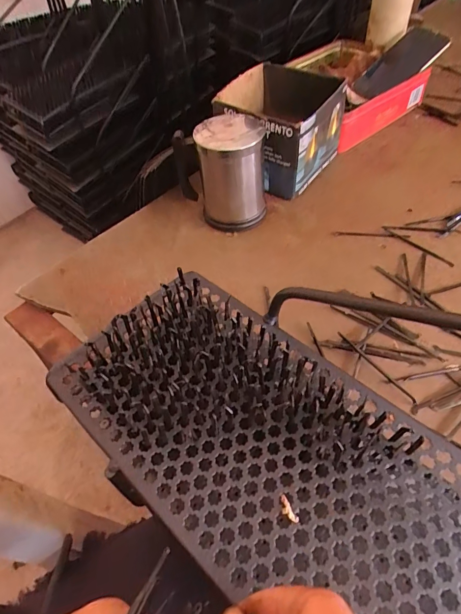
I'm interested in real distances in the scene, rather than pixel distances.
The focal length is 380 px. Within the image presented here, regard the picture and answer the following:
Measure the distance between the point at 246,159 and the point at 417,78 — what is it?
390 mm

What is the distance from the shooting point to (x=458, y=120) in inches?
23.67

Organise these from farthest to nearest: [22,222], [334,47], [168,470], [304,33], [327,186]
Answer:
[22,222]
[304,33]
[334,47]
[327,186]
[168,470]

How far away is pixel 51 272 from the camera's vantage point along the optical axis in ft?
5.035

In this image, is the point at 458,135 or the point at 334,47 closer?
the point at 458,135

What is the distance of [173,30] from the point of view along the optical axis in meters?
0.859

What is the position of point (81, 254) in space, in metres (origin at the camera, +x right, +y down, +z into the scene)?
(-0.599, -0.211, 1.531)

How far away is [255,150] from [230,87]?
16.6cm

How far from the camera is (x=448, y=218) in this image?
0.468m

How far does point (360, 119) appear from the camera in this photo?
56.8cm

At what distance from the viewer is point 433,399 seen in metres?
0.327

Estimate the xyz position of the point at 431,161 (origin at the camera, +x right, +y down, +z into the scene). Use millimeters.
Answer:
(293, -212, 553)

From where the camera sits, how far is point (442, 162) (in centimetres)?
54.8

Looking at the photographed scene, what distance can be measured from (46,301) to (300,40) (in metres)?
1.330

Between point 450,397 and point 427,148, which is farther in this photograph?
point 427,148

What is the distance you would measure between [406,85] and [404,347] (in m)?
0.456

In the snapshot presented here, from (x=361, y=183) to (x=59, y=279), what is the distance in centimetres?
134.0

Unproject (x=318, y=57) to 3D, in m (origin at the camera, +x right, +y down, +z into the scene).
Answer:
(0.156, -0.446, 0.678)

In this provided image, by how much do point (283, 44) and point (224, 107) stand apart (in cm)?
75.7

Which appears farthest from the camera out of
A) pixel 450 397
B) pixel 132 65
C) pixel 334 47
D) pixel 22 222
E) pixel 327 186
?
pixel 22 222

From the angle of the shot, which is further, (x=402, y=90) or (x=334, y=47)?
(x=334, y=47)

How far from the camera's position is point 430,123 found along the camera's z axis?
0.610 meters

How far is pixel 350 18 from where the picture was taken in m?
1.070
